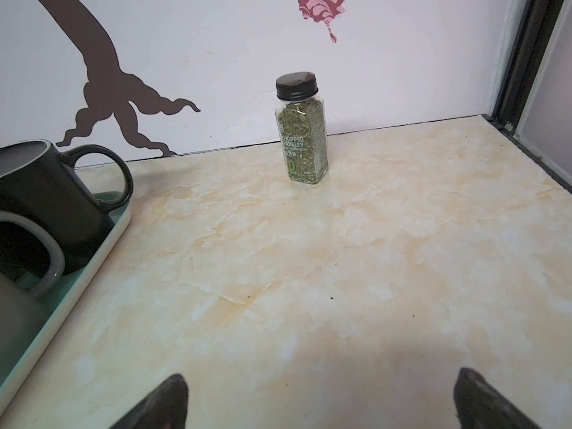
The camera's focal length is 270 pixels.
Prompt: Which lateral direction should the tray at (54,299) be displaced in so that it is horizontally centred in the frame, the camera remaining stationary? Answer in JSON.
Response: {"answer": "right"}

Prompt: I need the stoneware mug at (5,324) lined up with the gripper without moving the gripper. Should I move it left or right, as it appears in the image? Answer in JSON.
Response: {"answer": "right"}

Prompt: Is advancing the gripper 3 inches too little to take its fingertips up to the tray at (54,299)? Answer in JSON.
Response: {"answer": true}

